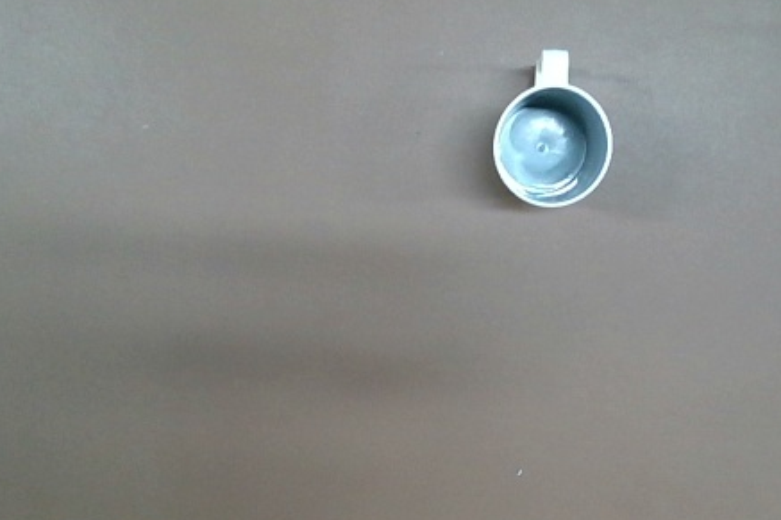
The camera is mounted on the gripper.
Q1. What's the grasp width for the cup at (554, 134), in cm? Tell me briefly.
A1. The cup at (554, 134) measures 9cm across.

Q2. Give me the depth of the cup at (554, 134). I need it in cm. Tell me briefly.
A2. Seen from the camera, the cup at (554, 134) lies at a depth of 56cm.

